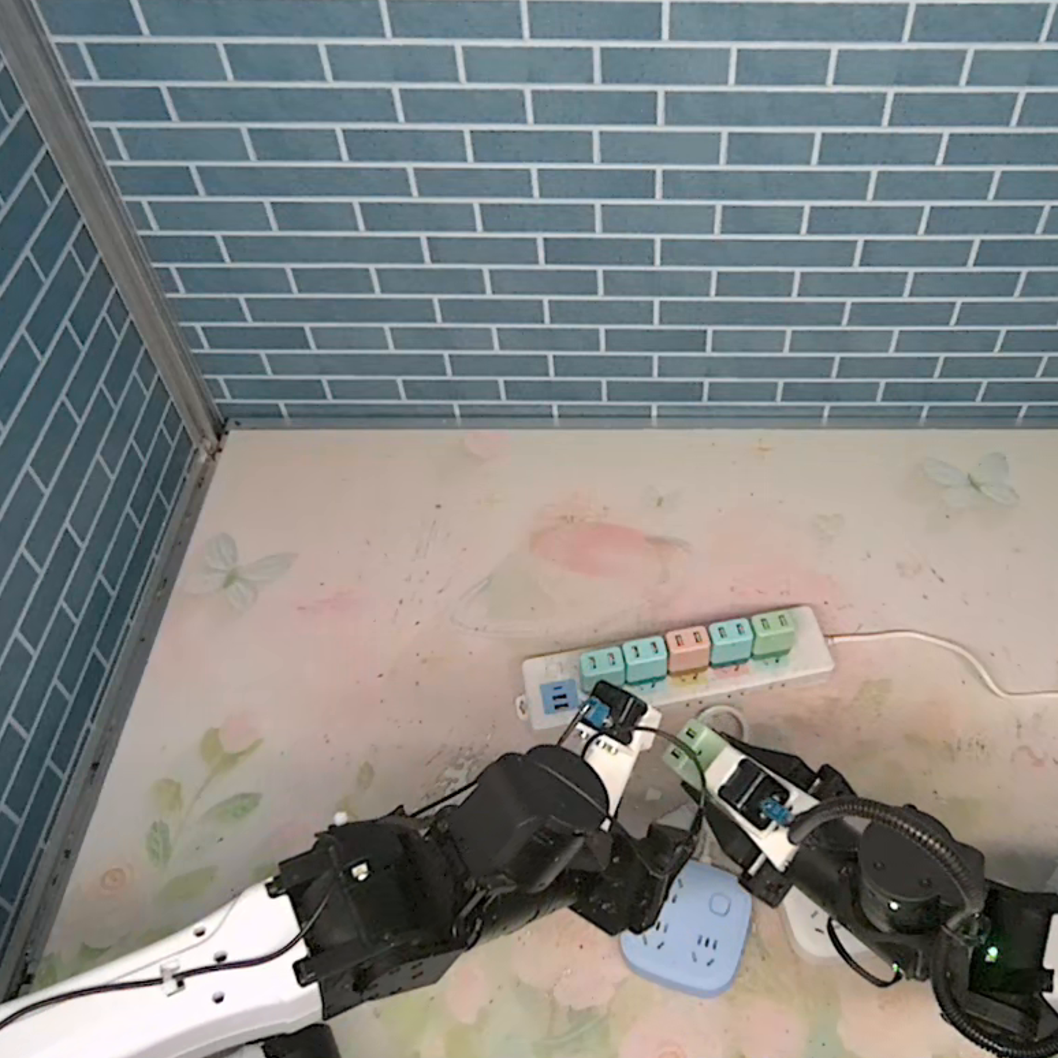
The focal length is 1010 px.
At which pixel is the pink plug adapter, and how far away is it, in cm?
(688, 649), 95.0 cm
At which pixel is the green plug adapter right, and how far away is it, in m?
(772, 634), 0.966 m
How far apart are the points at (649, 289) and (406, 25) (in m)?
0.362
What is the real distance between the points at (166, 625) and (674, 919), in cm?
61.4
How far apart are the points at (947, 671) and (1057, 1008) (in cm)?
46.2
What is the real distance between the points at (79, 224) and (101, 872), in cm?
62.7
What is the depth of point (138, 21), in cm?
89.9
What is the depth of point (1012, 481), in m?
1.194
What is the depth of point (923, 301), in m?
1.138
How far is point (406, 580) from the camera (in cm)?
108.8
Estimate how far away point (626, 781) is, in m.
0.643
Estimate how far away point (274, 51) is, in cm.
91.6
